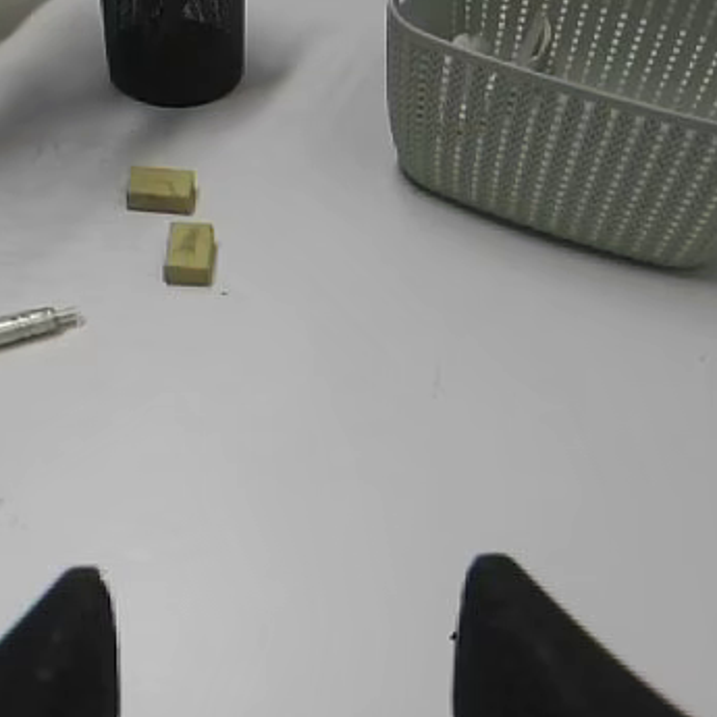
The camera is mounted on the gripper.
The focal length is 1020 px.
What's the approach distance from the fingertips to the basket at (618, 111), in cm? Approx. 34.7 cm.
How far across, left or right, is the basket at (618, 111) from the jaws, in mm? Right 145 mm.
